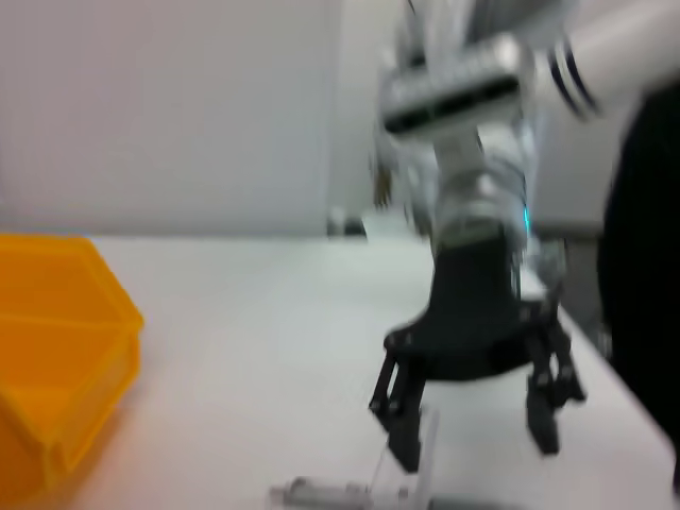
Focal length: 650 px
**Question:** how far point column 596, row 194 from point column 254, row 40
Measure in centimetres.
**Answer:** About 259.4 centimetres

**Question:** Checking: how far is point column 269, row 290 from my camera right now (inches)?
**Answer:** About 25.8 inches

